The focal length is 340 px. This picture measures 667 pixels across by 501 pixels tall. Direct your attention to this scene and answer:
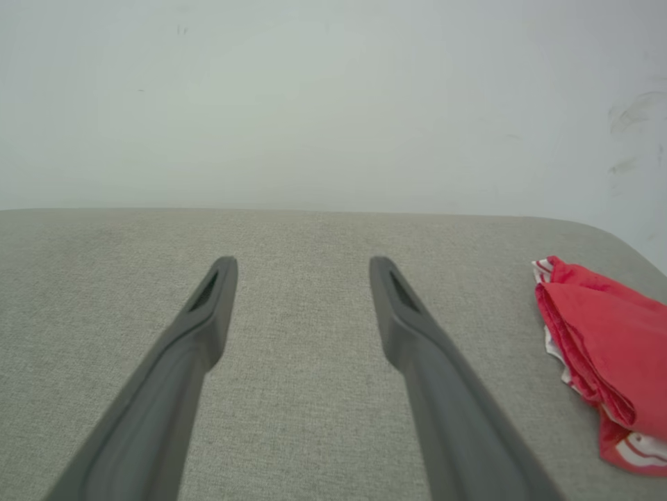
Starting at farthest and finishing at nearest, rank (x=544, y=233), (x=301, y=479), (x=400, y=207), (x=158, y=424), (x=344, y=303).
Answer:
(x=400, y=207) → (x=544, y=233) → (x=344, y=303) → (x=301, y=479) → (x=158, y=424)

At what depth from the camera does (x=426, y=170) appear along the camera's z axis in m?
0.639

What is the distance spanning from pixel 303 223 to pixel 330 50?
288 mm

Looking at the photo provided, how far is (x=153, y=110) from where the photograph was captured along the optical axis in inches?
23.72

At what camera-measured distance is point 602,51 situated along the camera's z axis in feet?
1.717

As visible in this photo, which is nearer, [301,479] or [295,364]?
[301,479]

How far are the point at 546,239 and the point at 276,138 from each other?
1.476ft

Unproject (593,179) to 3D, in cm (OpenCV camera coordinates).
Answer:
(45.4, -12.4, 63.1)

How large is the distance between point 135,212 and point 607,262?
0.653m

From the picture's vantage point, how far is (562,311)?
288 millimetres

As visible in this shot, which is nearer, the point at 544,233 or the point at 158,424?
the point at 158,424

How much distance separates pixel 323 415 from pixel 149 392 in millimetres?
205

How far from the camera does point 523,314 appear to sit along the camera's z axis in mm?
330

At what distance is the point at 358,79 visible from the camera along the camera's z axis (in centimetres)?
55.9

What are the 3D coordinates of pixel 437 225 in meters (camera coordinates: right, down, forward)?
(0.139, -0.035, 0.477)

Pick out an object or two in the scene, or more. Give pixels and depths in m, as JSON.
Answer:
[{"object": "garment", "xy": [641, 348], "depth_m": 0.257}]

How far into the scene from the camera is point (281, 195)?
67.8 cm

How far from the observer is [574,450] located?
0.234m
